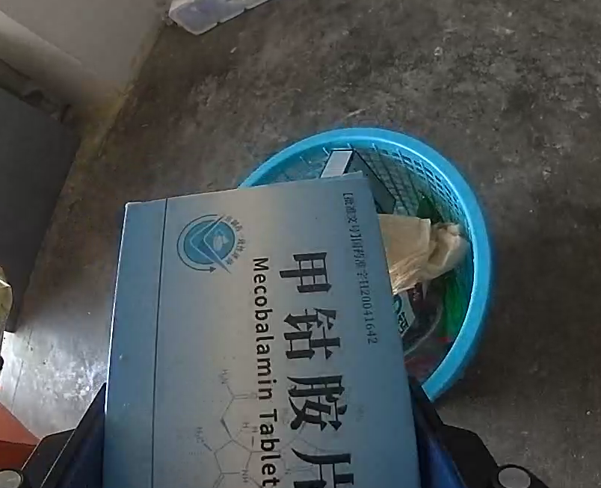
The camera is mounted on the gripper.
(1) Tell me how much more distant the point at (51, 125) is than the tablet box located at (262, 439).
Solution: approximately 94.4 cm
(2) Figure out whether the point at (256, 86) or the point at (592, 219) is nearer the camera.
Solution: the point at (592, 219)
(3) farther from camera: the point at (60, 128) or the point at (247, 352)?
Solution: the point at (60, 128)
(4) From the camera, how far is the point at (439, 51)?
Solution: approximately 62.4 cm
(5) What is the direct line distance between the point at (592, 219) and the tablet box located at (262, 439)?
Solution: approximately 48.6 cm
